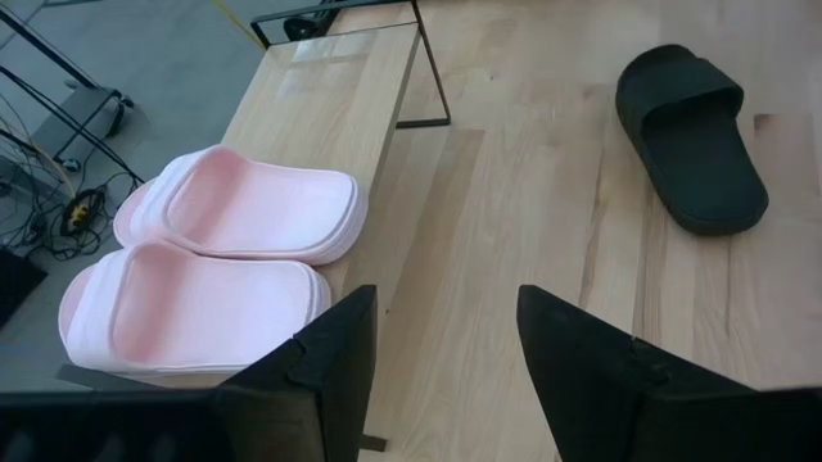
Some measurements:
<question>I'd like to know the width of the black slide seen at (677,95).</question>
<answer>9.5 centimeters</answer>
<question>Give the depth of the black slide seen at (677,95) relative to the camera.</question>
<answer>40.6 centimeters</answer>
